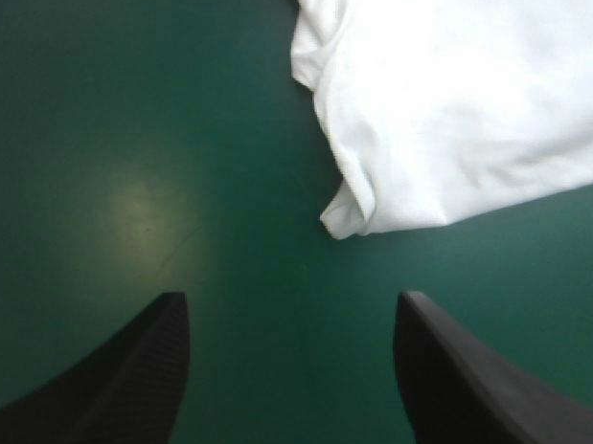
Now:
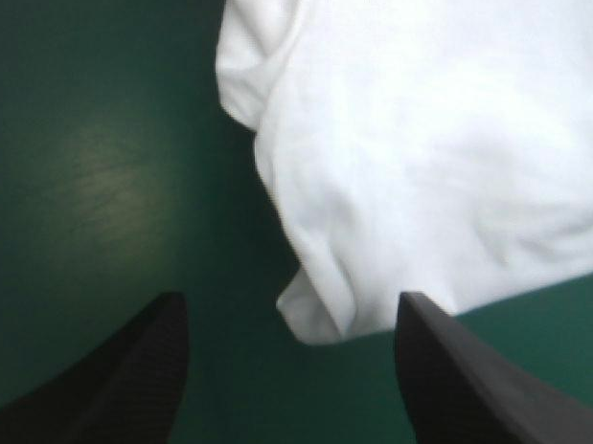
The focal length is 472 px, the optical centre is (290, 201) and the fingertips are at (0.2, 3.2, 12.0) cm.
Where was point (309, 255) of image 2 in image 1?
[347, 162]
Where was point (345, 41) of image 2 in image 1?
[374, 35]
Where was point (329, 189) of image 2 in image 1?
[360, 122]
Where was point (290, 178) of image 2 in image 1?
[336, 113]
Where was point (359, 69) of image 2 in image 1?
[383, 51]
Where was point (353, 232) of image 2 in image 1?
[375, 150]
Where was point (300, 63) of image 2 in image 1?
[345, 47]
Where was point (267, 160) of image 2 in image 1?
[322, 103]
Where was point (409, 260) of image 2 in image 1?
[413, 180]
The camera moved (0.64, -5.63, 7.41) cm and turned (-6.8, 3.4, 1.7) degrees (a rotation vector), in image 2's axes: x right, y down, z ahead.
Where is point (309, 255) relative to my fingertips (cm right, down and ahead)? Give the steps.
In image 1: (347, 162)
Lens distortion: small
Without the rotation = (347, 162) rotated by (6.8, -3.4, -1.7) degrees = (317, 104)
Parallax in y = 104 - 255 = -151 px
Pixels from centre = 104 - 201 = -97 px
Depth = (focal length * move down - pixels from centre * move ahead) / parallax = (472 * (-5.63) - (-97) * 7.41) / (-151) = (-2657.36 - (-718.77)) / (-151) = -1938.59 / (-151) = 12.8 cm
Right of the camera = (x - centre x) * depth / focal length = (309 - 290) * 12.8 / 472 = 0.5 cm
Down from the camera = (y - centre y) * depth / focal length = (255 - 201) * 12.8 / 472 = 1.5 cm
Offset = (right, down, depth) - fingertips = (0.5, 1.5, 12.8) - (0.2, 3.2, 12.0) = (0.3, -1.7, 0.8) cm
Between the fingers? maybe
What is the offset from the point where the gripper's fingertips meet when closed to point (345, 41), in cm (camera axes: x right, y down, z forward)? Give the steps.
In image 1: (374, 35)
Lens distortion: small
Without the rotation = (374, 35) rotated by (6.8, -3.4, -1.7) degrees = (343, -31)
Parallax in y = -31 - 41 = -72 px
Pixels from centre = -31 - 201 = -232 px
Depth = (focal length * move down - pixels from centre * move ahead) / parallax = (472 * (-5.63) - (-232) * 7.41) / (-72) = (-2657.36 - (-1719.12)) / (-72) = -938.24 / (-72) = 13.0 cm
Right of the camera = (x - centre x) * depth / focal length = (345 - 290) * 13.0 / 472 = 1.5 cm
Down from the camera = (y - centre y) * depth / focal length = (41 - 201) * 13.0 / 472 = -4.4 cm
Offset = (right, down, depth) - fingertips = (1.5, -4.4, 13.0) - (0.2, 3.2, 12.0) = (1.3, -7.6, 1.0) cm
Between the fingers? no
